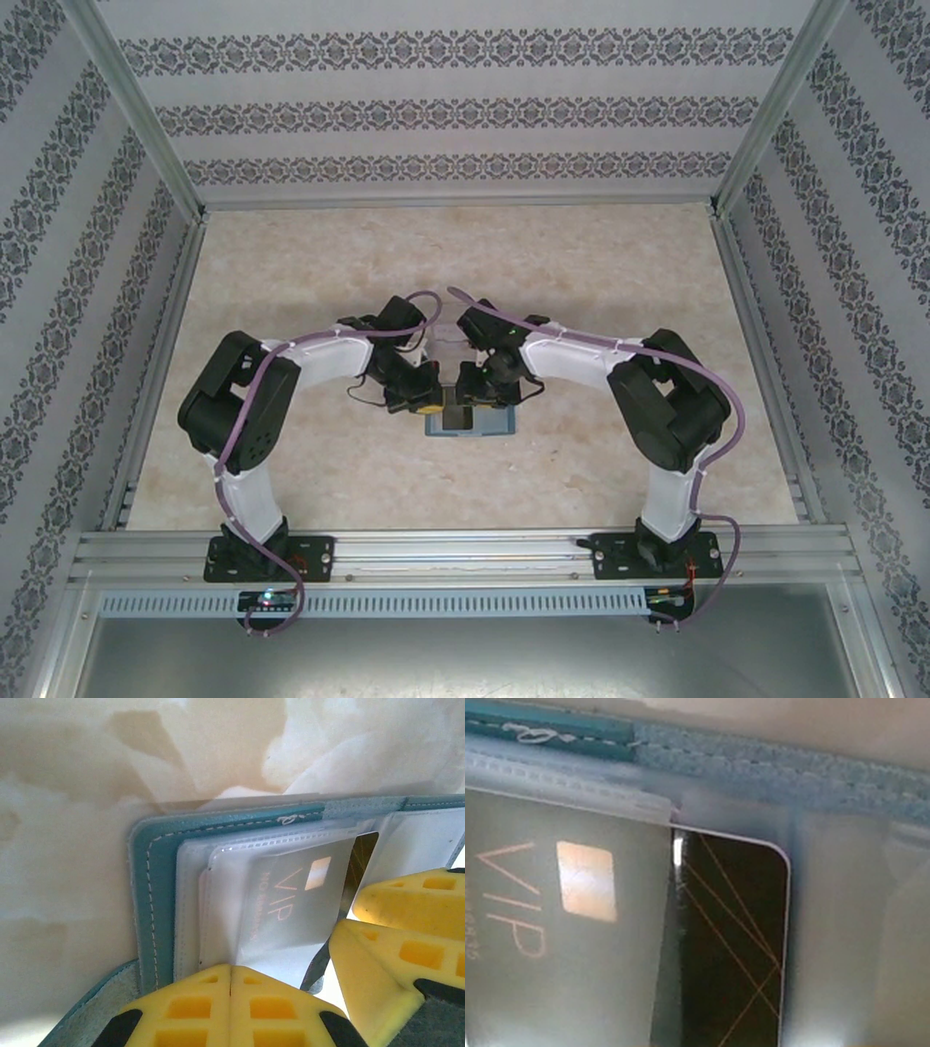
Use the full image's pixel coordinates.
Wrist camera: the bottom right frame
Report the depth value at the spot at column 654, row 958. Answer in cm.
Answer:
Approximately 10.0 centimetres.
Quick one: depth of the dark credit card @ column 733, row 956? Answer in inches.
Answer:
Roughly 3.7 inches from the viewpoint.
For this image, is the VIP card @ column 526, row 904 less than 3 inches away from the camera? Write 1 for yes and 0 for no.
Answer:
0
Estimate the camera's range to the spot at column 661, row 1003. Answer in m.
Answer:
About 0.103 metres from the camera.
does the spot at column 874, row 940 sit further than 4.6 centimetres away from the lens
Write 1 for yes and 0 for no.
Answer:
1
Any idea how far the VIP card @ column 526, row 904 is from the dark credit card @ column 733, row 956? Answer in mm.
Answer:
It comes to 33 millimetres.
